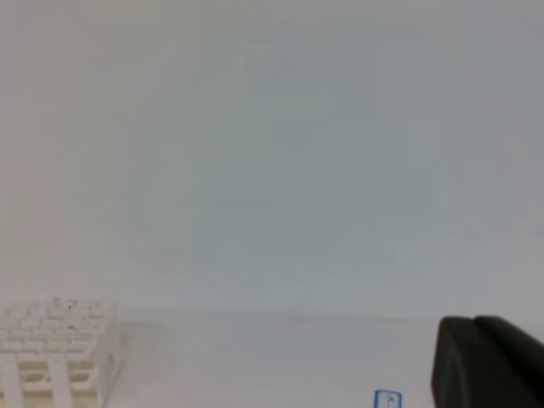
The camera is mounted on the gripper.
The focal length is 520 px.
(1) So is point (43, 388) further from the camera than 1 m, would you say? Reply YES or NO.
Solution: NO
